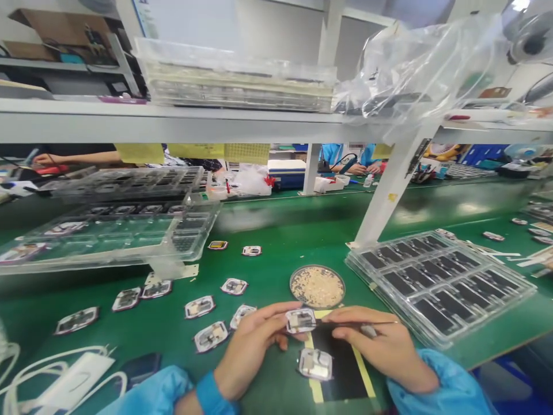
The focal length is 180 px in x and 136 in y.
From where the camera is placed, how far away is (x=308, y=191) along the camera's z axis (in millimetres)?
856

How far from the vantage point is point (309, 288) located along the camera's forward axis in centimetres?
37.5

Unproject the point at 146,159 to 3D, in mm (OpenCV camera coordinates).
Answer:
(-432, -215, 629)

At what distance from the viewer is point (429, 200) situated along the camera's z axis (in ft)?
4.27

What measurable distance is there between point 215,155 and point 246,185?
8.89 inches

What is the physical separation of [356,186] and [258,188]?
21.51 inches

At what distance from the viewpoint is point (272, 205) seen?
2.711 ft

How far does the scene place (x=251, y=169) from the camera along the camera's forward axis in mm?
842

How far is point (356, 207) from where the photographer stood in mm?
782

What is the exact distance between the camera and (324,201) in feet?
2.79

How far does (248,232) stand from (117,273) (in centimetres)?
32.4

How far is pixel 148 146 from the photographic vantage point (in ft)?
1.98

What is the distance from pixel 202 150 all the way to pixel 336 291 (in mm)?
676

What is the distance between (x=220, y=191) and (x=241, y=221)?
22.1cm

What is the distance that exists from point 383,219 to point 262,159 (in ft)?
1.63

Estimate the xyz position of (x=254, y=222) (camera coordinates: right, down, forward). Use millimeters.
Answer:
(-83, 72, 686)

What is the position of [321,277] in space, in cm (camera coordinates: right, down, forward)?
(10.2, 20.9, 39.8)

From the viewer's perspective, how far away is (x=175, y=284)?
405 mm
